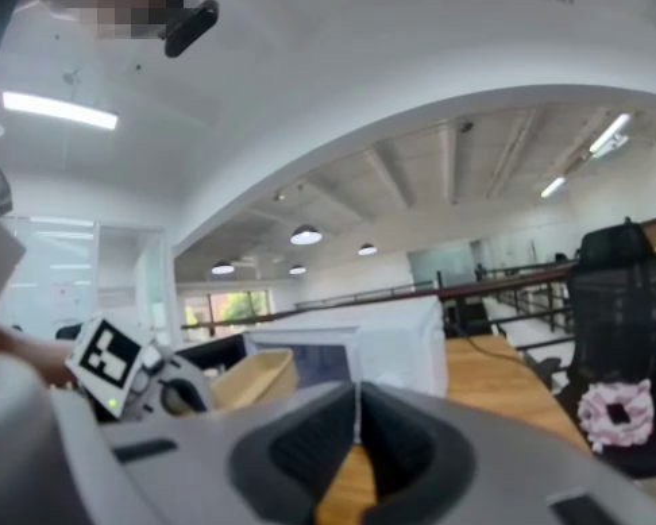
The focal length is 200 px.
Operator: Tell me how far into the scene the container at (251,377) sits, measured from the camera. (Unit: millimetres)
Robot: 306 millimetres
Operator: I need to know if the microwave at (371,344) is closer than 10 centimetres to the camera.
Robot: No
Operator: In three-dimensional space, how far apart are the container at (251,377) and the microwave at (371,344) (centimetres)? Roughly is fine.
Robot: 21 centimetres
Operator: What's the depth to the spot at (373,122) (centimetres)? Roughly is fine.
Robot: 122 centimetres
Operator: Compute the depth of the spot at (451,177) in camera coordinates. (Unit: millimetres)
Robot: 3736 millimetres
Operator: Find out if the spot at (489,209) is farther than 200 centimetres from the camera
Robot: Yes
